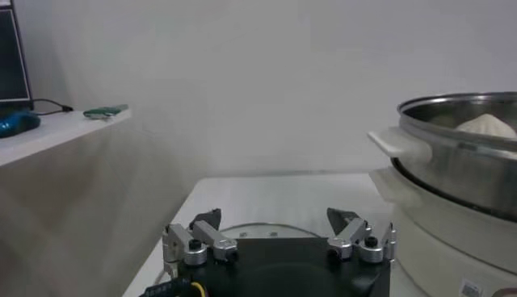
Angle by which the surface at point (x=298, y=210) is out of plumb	90 degrees
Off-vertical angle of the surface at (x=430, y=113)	13 degrees
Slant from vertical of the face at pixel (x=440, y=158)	2 degrees
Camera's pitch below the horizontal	19 degrees
